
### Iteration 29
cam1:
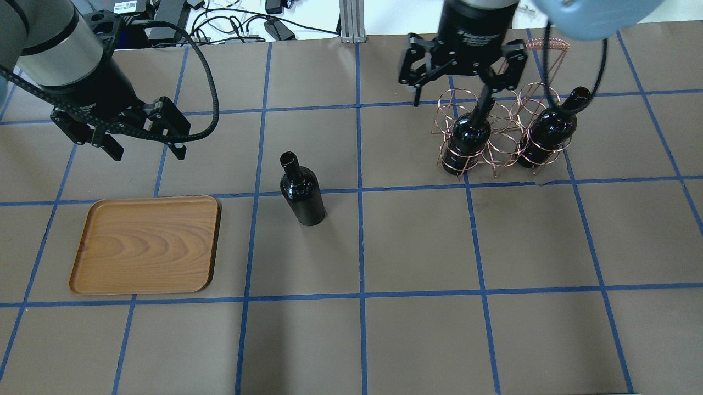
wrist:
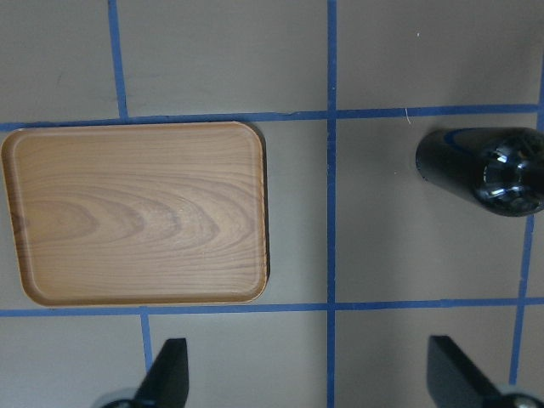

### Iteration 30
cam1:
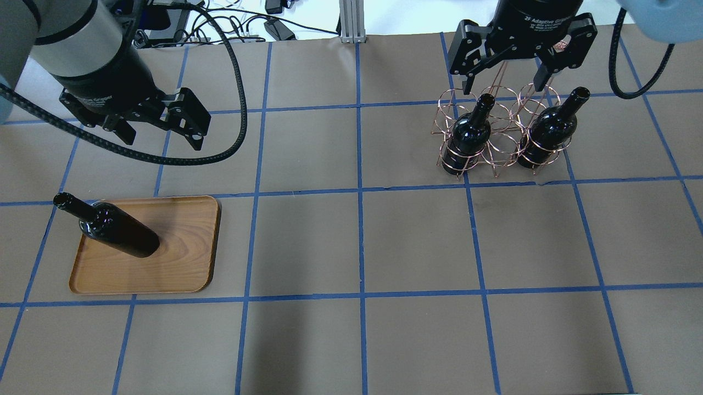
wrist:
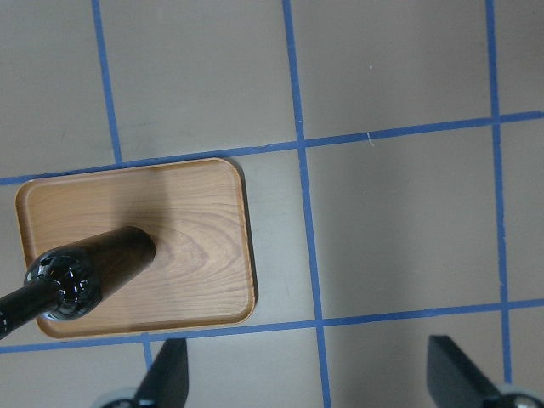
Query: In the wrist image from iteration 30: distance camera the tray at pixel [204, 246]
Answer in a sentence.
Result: It's about 0.527 m away.
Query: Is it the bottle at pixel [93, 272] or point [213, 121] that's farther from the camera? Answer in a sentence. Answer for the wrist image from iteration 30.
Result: Point [213, 121] is the more distant one.
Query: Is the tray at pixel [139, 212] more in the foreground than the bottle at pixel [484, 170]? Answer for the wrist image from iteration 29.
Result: No
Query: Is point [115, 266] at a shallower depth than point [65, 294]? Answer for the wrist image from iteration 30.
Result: No
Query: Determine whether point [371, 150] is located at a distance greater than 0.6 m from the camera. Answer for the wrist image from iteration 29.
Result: No
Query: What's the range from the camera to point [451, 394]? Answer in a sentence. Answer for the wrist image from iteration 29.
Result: The depth is 0.127 m.
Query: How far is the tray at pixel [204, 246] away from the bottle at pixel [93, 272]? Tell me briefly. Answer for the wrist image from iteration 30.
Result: Looks like 0.167 m.
